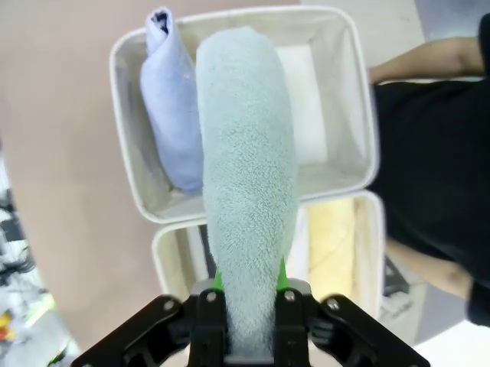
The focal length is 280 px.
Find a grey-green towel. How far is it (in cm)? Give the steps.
Pixel: (249, 176)
Endpoints: (203, 195), (296, 189)
Size in pixels = sqrt((296 - 203)^2 + (195 - 189)^2) = 93 px
Physical size ≈ 4.7 cm
Distance = focal length * physical size / size in pixels = 280 * 4.7 / 93 = 14.2 cm
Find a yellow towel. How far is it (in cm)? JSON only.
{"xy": [333, 230], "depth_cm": 38.3}
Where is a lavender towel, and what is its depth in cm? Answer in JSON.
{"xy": [172, 130], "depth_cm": 30.9}
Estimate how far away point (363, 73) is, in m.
0.284
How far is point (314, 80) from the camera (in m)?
0.406
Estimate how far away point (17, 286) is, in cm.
59.9
